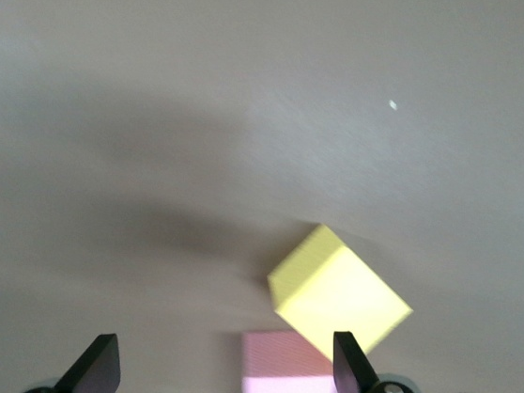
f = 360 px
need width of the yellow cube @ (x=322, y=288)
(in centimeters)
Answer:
8.1 centimeters
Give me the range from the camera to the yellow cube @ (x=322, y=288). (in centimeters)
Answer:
22.1 centimeters
